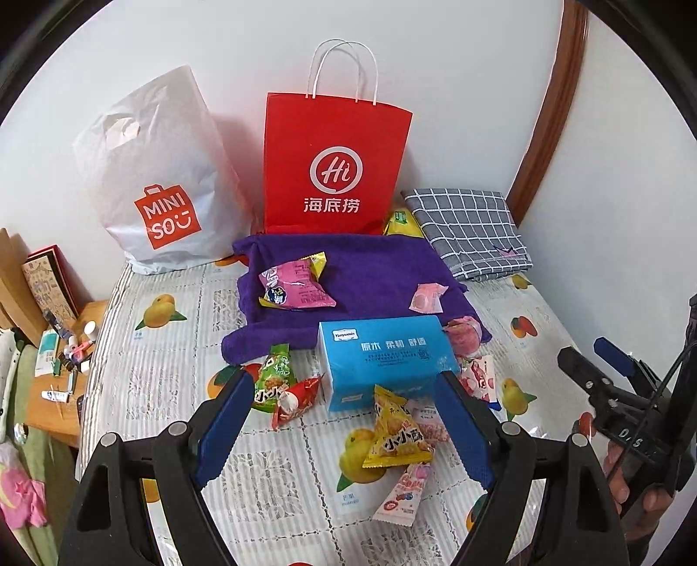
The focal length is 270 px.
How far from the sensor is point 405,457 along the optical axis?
22.9 centimetres

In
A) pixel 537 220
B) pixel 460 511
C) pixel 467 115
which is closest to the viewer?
pixel 460 511

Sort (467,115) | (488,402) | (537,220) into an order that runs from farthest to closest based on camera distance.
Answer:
1. (537,220)
2. (467,115)
3. (488,402)

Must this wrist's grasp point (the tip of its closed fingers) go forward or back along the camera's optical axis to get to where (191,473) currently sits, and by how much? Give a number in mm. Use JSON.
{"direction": "back", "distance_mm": 76}

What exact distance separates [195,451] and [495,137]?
759mm

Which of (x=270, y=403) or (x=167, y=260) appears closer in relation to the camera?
(x=270, y=403)

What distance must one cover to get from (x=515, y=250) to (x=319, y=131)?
542 mm

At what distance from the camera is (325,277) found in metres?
0.431

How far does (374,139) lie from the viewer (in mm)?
356

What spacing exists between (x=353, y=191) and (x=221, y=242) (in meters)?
0.231

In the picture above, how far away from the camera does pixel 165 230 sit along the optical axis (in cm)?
32.8

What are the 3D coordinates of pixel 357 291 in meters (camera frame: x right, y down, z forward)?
(0.022, -0.018, 0.423)

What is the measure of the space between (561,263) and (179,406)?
34.38 inches

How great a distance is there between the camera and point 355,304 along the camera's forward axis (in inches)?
15.80

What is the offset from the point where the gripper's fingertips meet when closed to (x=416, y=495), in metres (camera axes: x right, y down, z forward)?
(0.067, 0.142, 0.061)

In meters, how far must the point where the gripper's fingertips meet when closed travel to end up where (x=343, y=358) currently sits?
0.140

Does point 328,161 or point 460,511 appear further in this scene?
point 328,161

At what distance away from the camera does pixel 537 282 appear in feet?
2.101

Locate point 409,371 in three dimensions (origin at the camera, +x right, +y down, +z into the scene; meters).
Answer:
(0.070, 0.072, 0.270)

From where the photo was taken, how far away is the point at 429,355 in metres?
0.287

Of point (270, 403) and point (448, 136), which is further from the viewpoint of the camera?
point (448, 136)

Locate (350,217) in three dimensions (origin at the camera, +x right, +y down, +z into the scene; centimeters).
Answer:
(1.3, -15.0, 45.9)

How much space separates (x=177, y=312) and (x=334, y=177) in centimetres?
31.6

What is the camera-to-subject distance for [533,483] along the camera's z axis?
229 mm

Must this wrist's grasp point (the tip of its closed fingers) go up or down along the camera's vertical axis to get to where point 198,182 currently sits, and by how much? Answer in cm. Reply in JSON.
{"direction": "up", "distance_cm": 19.7}

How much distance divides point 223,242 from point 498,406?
18.80 inches

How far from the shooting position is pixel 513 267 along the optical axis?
0.527 meters
